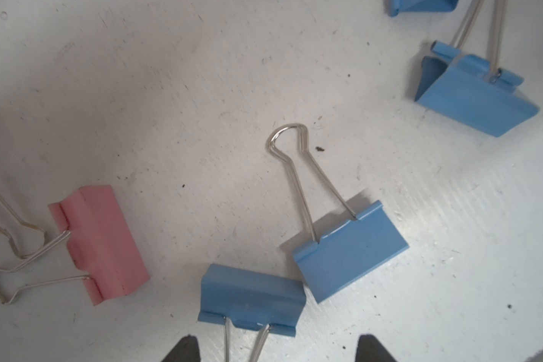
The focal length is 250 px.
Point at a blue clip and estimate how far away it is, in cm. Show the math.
Pixel: (252, 299)
Edge pixels: (200, 291), (302, 309)
Size in the image = √((302 - 200)² + (309 - 291)²) = 104 px
Actual size ≈ 5.0 cm
Depth = focal length · actual size / size in the image = 250 · 5.0 / 104 = 12.0 cm
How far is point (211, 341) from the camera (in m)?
0.140
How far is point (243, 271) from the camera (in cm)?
13.3
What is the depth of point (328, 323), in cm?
14.0
